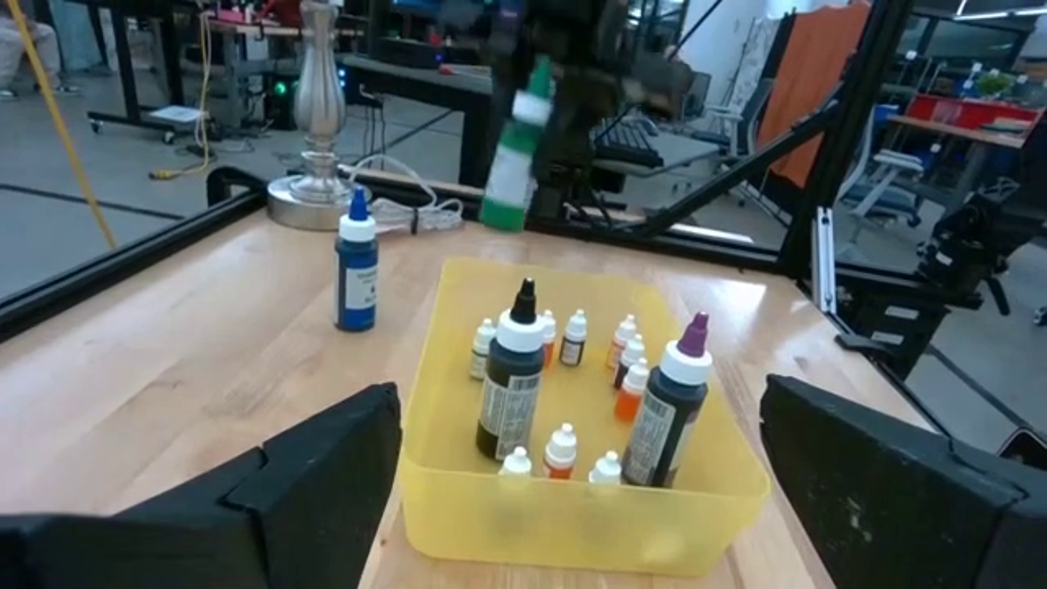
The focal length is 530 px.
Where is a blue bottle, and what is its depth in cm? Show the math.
Position in the image: (355, 260)
Opposite edges: (356, 185), (356, 331)
Span in the image = 331 − 185 = 146 px
True span ≈ 11.9 cm
Distance from the camera = focal length × true span ÷ span in the image = 530 × 11.9 ÷ 146 = 43.2 cm
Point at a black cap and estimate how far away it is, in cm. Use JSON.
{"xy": [524, 303], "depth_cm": 29.6}
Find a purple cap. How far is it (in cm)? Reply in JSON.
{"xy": [694, 337], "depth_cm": 28.5}
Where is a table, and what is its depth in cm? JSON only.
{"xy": [164, 377], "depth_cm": 35.6}
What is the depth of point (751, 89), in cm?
374.7
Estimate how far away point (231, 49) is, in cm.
348.2
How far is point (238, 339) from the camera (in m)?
0.41
